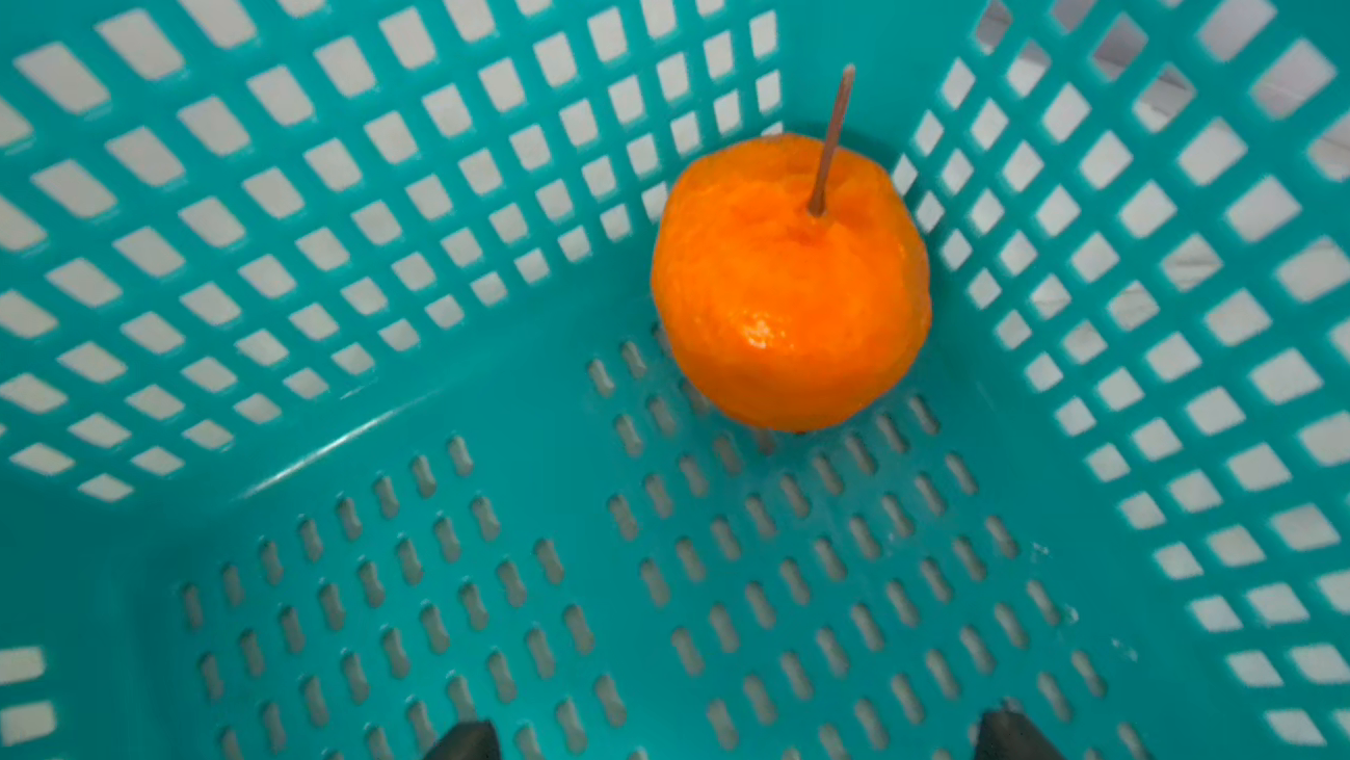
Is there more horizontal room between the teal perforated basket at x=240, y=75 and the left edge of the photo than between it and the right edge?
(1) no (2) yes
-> (1)
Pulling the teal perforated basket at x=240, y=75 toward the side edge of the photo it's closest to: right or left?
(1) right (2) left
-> (2)
